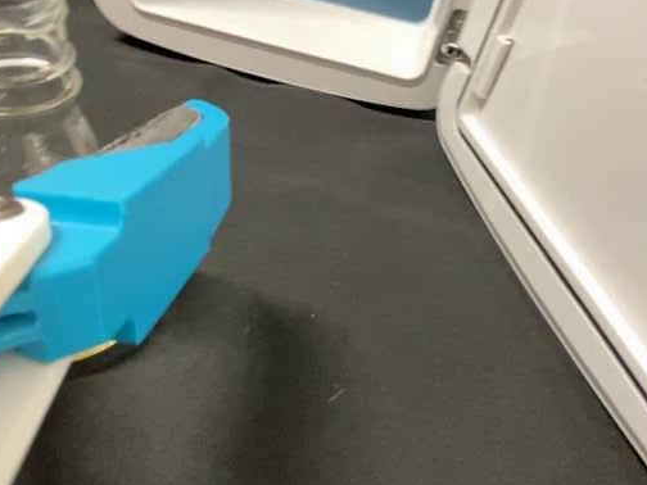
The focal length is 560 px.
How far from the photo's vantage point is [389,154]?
0.356m

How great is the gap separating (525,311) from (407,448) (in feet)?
0.330

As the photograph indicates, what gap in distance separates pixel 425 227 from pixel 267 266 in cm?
9.4

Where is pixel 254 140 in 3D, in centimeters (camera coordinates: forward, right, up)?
(34.5, -4.3, 6.4)

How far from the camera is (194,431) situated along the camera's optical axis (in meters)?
0.210

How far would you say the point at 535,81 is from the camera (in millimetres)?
285

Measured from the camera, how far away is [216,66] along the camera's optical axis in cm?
39.7

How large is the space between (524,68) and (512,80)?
1.0cm

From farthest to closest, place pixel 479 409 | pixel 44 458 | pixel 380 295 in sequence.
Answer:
1. pixel 380 295
2. pixel 479 409
3. pixel 44 458

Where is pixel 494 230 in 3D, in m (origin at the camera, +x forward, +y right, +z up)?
(0.313, 0.093, 0.007)

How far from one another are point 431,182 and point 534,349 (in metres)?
0.118

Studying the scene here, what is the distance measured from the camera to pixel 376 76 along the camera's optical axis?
378 millimetres

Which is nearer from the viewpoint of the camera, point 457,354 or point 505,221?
point 457,354

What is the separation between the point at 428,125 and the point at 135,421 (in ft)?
0.886

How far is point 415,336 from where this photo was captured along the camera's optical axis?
26.0 centimetres

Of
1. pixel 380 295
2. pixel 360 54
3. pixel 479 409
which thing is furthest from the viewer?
pixel 360 54

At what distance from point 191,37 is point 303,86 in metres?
0.086

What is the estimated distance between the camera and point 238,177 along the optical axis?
31.6 centimetres

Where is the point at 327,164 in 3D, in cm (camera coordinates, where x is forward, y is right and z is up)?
(33.9, 0.3, 4.7)

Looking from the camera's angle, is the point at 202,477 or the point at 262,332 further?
the point at 262,332

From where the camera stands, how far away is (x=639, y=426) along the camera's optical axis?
229mm

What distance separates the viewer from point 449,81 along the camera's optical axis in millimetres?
351

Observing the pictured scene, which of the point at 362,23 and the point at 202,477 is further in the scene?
the point at 362,23
